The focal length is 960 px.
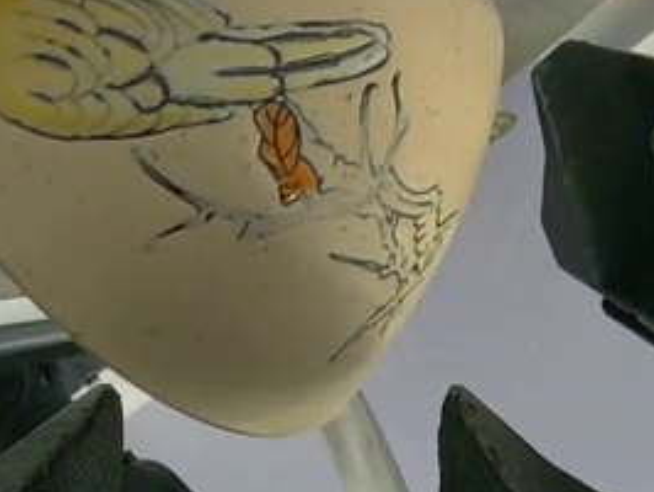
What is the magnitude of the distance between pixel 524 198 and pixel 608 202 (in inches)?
19.80

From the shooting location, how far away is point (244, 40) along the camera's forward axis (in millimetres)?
120

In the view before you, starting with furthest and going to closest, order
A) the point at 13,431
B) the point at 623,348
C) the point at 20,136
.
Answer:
1. the point at 623,348
2. the point at 13,431
3. the point at 20,136

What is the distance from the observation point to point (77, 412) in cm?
13.1

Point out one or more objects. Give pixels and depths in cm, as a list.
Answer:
- bird-painted bowl [161,87]: 11.8 cm

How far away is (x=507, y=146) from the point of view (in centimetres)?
73.6

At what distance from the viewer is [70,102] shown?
0.383 ft

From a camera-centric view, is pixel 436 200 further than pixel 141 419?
No

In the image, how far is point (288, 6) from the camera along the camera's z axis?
122mm

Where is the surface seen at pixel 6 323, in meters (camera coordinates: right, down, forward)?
(-0.165, 0.040, 0.489)

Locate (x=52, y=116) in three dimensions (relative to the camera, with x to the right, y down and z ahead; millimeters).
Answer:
(-33, -16, 117)

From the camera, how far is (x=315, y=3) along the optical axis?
124 mm

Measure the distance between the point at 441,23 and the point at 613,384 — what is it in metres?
0.630

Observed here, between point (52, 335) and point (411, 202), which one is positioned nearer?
point (411, 202)

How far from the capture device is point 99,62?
11.7cm

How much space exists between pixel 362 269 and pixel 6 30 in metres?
0.056

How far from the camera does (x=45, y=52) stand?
11.7cm

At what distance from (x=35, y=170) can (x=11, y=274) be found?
13mm
